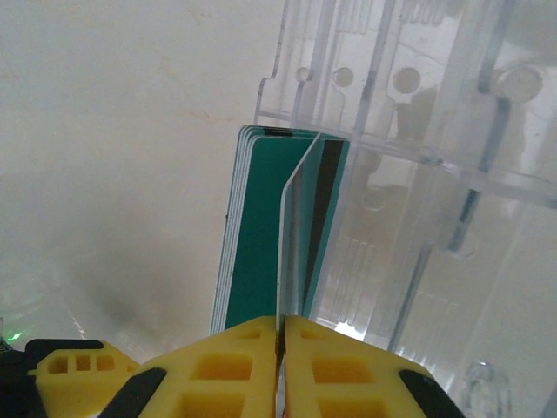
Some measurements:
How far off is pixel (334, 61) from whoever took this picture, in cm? About 14.8 cm from the camera.
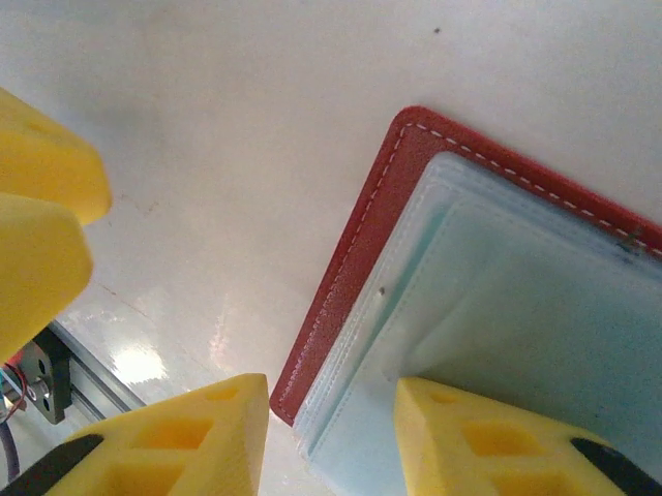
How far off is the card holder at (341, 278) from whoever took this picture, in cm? About 10.4 cm from the camera.
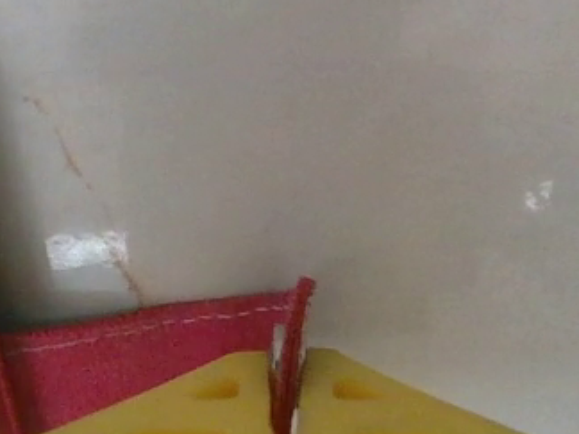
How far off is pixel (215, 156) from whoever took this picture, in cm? About 9.5 cm from the camera.
